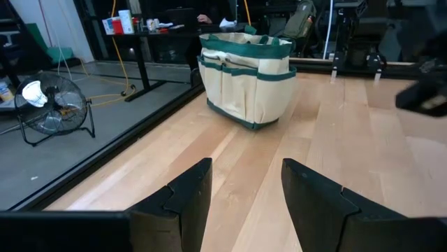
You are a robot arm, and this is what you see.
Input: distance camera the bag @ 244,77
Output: 36.0 centimetres
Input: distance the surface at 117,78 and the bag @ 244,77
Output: 358.6 centimetres
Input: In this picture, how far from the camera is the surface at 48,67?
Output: 305.8 centimetres
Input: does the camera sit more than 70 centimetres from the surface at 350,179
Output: no
